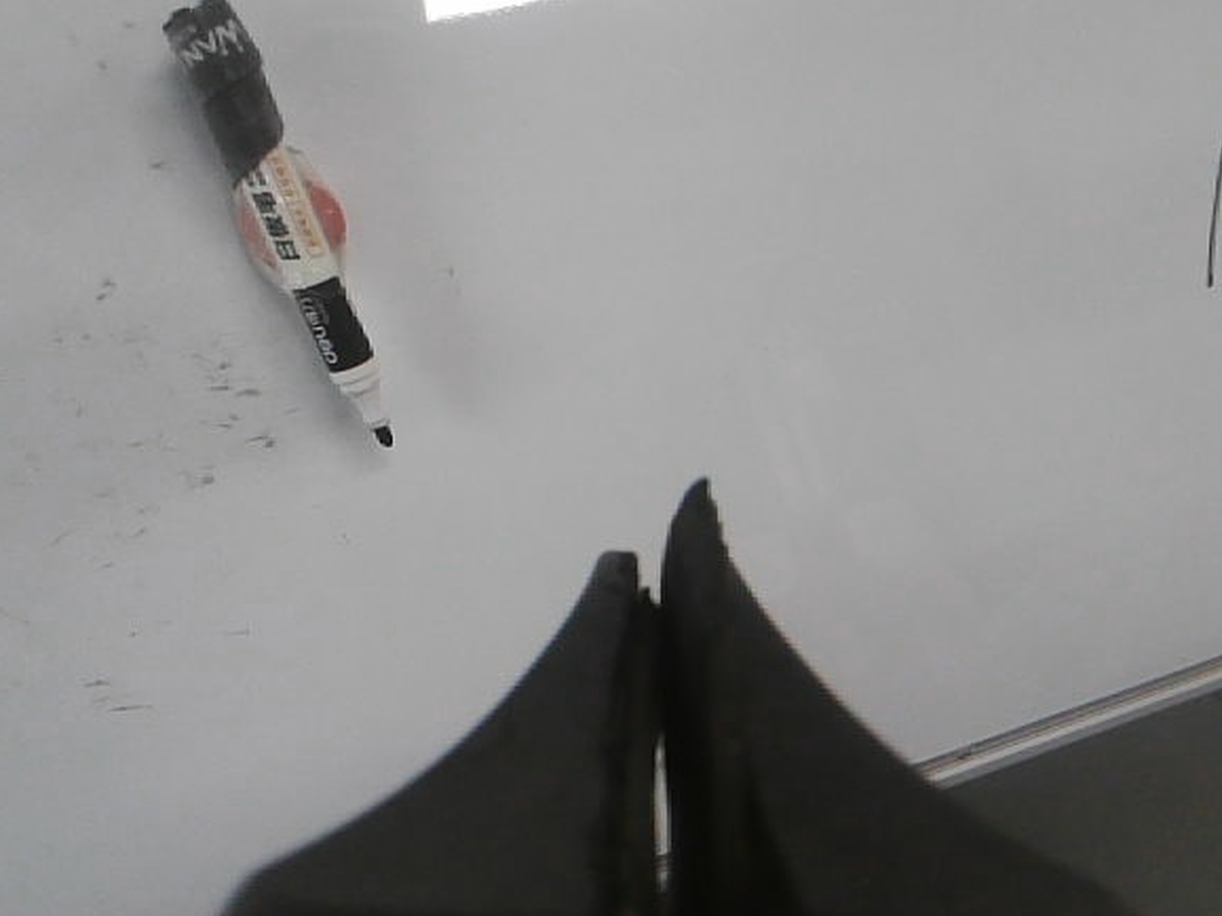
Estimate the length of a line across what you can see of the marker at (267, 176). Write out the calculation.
True size ≈ 12.4 cm
Edges: (184, 9), (383, 408)
Apparent size = √((383 − 184)² + (408 − 9)²) = 446 px
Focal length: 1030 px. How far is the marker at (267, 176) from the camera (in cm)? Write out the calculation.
Depth = focal length × true size / apparent size = 1030 × 12.4 / 446 = 28.6 cm
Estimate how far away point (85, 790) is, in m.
0.361
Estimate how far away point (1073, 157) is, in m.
0.385
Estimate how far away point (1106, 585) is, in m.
0.453
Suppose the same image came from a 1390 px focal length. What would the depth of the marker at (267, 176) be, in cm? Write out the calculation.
Depth = focal length × true size / apparent size = 1390 × 12.4 / 446 = 38.6 cm
